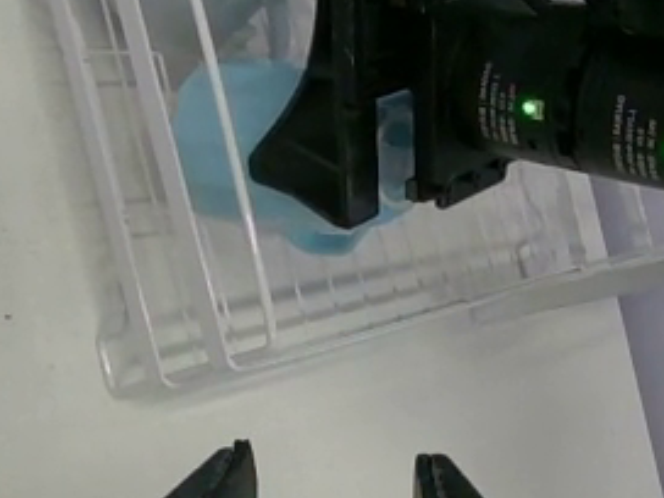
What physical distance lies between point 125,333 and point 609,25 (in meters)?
0.302

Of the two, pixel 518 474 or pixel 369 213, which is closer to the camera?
pixel 369 213

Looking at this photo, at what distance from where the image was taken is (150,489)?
19.80 inches

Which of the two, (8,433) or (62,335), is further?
(62,335)

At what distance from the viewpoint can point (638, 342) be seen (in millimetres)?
892

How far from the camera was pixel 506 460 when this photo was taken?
70.5 centimetres

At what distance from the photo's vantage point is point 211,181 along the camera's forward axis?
461 mm

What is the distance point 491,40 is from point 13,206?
0.260 meters

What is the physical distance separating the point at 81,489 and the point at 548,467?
15.64 inches

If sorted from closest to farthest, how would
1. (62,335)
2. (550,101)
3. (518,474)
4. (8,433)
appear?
(550,101)
(8,433)
(62,335)
(518,474)

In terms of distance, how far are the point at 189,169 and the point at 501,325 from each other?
0.353 meters

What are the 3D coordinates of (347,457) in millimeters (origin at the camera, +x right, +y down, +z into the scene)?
(10, 134, 601)

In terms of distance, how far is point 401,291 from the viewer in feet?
2.200

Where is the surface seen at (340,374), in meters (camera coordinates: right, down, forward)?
(0.006, 0.082, 0.613)

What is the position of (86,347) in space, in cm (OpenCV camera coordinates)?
(-12.7, 5.2, 49.9)

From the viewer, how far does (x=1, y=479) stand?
452 mm

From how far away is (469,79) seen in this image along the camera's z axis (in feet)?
1.217

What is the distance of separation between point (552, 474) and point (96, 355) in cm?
40.0

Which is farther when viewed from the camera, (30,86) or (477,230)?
(477,230)

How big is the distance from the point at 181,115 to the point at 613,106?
209 millimetres

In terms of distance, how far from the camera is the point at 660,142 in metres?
0.325

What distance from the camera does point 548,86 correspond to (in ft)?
1.149

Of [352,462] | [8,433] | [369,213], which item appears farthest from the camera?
[352,462]
